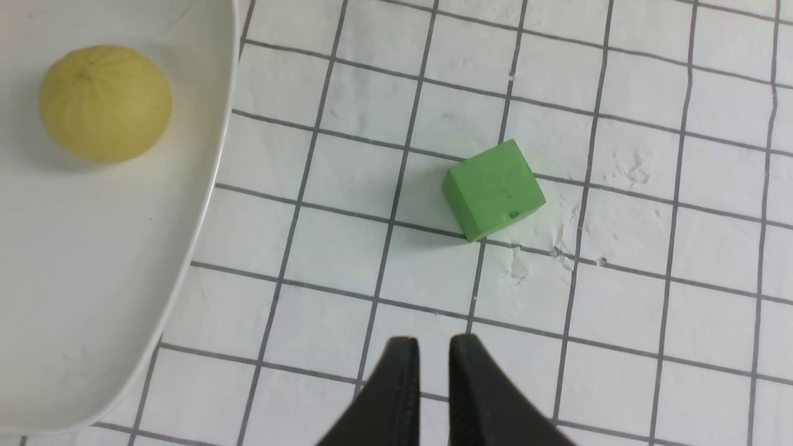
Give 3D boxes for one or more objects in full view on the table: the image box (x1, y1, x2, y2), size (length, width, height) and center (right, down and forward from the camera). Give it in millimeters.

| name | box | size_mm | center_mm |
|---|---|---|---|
| green cube | [442, 140, 546, 242] | [37, 35, 36] | [44, -12, 272] |

